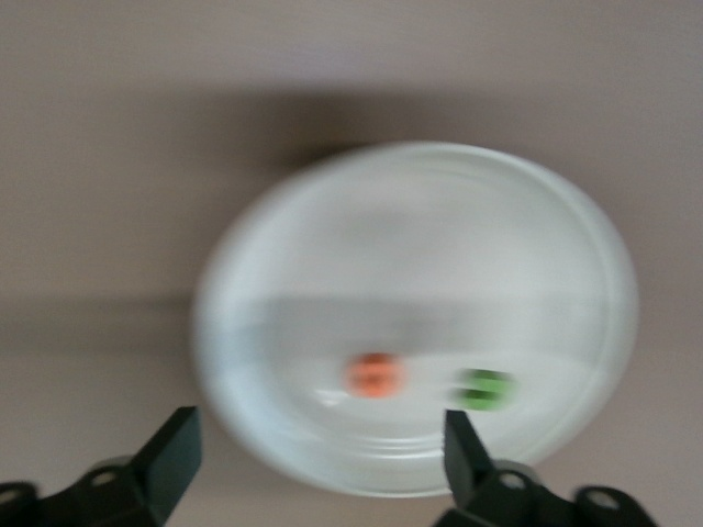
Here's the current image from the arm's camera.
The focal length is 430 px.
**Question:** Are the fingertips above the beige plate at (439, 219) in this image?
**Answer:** nope

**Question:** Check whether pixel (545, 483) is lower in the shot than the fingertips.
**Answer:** yep

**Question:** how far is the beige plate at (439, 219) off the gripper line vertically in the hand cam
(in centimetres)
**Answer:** up by 7.7 centimeters

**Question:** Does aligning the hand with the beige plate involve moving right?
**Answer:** yep

